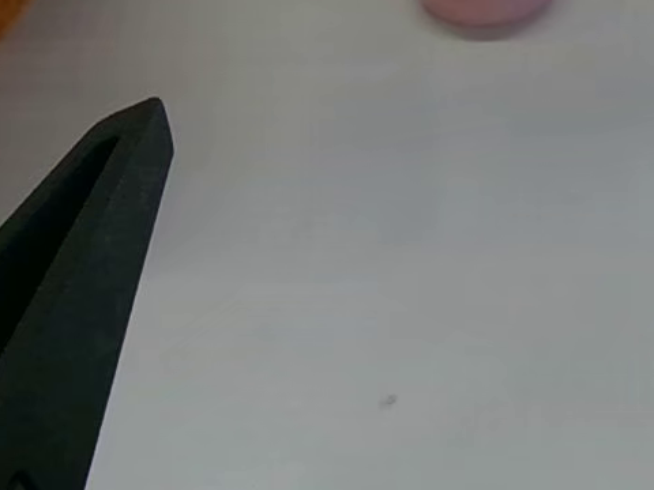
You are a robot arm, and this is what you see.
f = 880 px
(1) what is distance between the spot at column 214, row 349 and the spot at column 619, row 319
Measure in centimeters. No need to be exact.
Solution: 13
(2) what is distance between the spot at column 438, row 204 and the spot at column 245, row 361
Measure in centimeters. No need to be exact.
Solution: 9
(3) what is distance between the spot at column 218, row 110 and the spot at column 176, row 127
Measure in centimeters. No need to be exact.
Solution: 2
